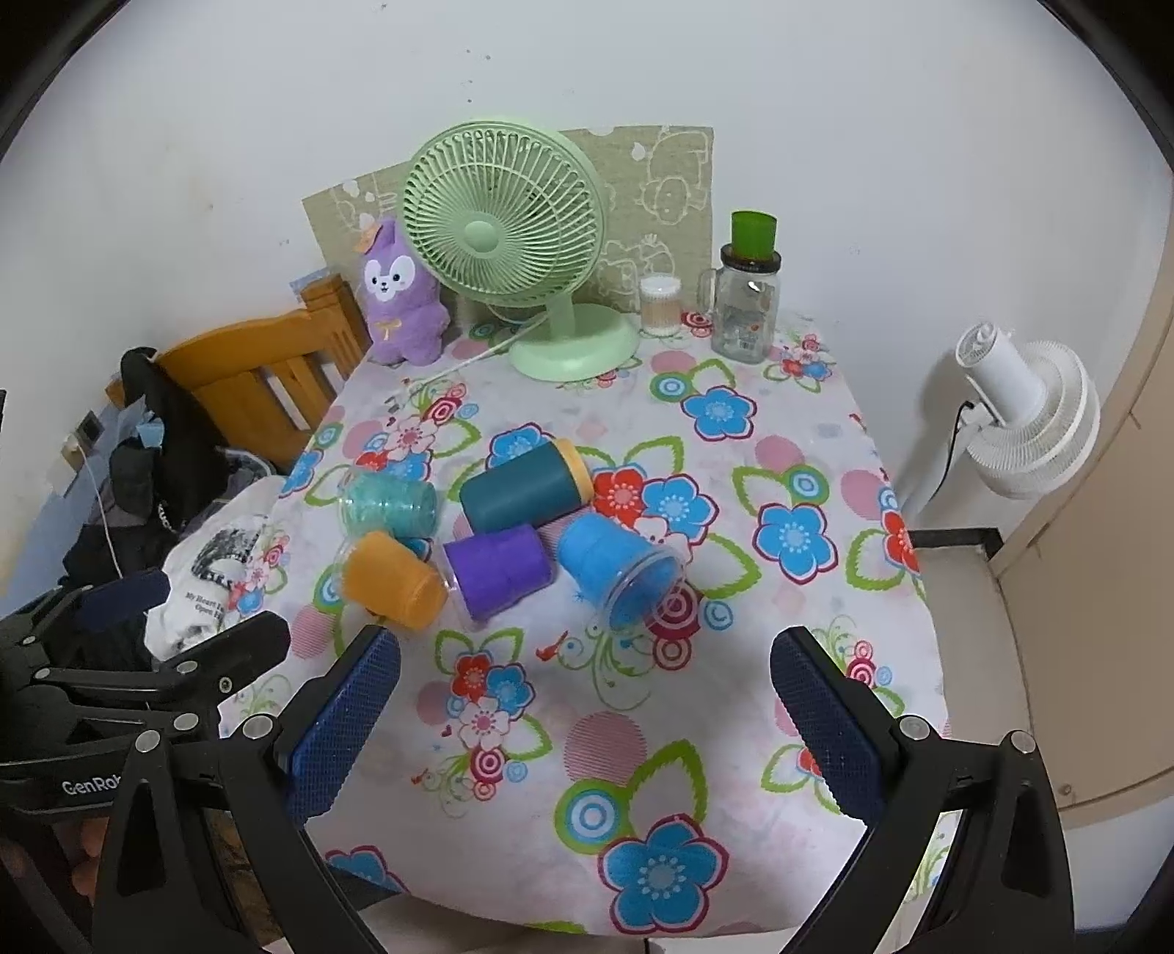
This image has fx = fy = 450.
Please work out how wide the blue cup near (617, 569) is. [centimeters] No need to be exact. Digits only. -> 6
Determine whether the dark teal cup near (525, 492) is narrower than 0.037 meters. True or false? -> False
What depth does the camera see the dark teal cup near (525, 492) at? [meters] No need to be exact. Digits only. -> 0.38
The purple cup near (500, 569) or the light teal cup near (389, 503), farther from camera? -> light teal cup
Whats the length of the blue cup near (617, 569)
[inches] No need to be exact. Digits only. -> 4
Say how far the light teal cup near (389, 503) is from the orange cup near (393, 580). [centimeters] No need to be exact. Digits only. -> 8
